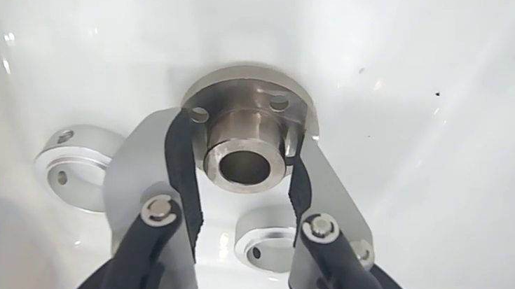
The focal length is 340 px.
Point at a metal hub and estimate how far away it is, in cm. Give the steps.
Position in the image: (249, 114)
Edge pixels: (237, 65), (268, 189)
Span in the image = √((268 - 237)² + (189 - 65)²) = 128 px
Physical span ≈ 4.8 cm
Distance from the camera = focal length × physical span / span in the image = 340 × 4.8 / 128 = 12.8 cm
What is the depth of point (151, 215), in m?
0.088
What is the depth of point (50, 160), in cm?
14.3
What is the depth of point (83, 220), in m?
0.195
